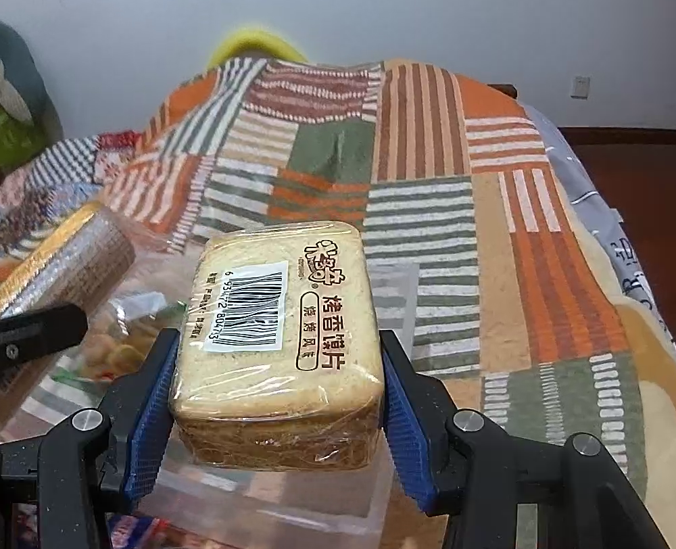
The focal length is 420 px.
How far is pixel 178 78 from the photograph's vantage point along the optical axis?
134.6cm

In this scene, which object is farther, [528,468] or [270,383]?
[270,383]

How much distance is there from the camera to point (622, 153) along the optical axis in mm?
1452

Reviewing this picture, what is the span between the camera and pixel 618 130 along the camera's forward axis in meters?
1.468

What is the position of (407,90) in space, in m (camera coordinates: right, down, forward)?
(0.112, -0.270, 0.577)

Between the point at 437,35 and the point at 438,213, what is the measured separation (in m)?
1.144

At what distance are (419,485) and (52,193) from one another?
3.465 feet

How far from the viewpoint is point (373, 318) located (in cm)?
11.1

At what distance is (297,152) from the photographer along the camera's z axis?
0.516 meters

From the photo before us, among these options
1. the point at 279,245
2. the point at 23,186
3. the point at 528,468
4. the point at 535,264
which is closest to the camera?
the point at 528,468

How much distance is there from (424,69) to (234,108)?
310 mm

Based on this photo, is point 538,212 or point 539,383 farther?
point 538,212

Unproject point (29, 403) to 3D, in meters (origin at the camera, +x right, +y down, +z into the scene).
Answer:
(-0.228, 0.106, 0.244)

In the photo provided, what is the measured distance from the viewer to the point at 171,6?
3.764 feet

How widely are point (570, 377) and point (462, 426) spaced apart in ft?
0.598

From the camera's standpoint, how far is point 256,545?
16.3 cm

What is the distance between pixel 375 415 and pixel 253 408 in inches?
1.15

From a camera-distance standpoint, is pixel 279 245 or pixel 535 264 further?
pixel 535 264

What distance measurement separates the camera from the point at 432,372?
0.266 metres

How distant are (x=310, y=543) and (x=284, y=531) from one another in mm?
15

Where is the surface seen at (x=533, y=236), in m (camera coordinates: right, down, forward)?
(0.189, -0.032, 0.372)

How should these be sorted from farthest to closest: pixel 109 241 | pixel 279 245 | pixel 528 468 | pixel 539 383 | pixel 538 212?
pixel 538 212 > pixel 539 383 > pixel 109 241 > pixel 279 245 > pixel 528 468

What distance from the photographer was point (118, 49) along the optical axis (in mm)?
1235
